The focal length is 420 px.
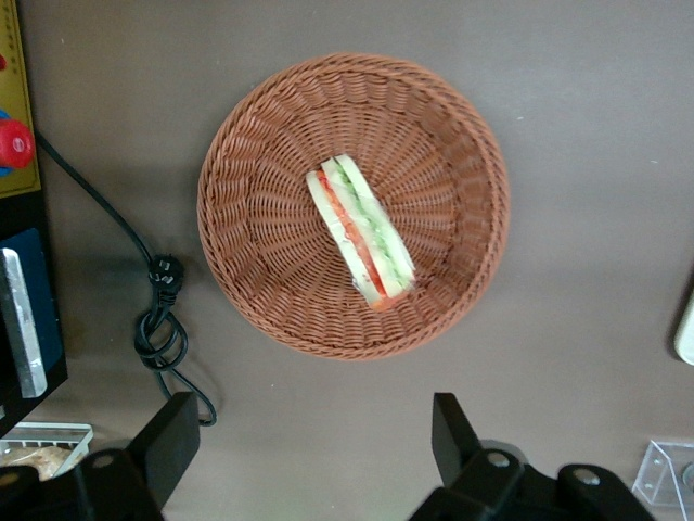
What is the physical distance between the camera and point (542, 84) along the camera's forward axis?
1.333 ft

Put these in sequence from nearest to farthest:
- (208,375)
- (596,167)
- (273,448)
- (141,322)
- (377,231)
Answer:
(377,231), (596,167), (141,322), (208,375), (273,448)

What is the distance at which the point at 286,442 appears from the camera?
1.805 feet

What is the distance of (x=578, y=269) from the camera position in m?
0.47

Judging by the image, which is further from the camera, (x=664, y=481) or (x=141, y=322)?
(x=664, y=481)

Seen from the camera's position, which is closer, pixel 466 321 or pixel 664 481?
pixel 466 321

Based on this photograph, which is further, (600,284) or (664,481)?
(664,481)

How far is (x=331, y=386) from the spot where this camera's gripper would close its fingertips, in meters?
0.37

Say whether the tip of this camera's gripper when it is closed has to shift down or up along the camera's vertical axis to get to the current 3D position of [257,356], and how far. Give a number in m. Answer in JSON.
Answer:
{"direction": "down", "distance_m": 0.056}

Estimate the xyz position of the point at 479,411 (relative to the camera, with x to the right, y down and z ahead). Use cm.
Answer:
(16.5, 18.5, 53.4)

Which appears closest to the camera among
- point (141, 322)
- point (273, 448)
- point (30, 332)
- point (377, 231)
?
point (377, 231)

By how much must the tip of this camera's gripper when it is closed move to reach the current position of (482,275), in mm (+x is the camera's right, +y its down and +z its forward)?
(141, -44, 248)

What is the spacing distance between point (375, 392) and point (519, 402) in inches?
7.20

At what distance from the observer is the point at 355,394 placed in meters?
0.53

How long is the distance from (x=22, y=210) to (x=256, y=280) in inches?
9.08

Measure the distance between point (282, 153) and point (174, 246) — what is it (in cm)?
16.1

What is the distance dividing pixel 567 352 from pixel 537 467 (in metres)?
0.18

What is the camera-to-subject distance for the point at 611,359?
50.8cm

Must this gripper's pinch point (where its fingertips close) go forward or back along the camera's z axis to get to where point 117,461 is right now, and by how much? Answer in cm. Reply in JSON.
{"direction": "back", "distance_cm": 5.7}

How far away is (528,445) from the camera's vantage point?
0.55m

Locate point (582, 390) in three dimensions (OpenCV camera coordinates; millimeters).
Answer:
(291, 155, 523)

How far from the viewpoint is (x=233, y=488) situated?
577 mm

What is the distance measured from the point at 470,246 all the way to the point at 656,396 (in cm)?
33.8

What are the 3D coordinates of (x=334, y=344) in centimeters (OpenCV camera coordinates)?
(-1.6, 8.3, 44.6)

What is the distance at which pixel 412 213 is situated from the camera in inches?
16.96

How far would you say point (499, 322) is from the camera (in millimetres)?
492

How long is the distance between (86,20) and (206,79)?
11.7 centimetres
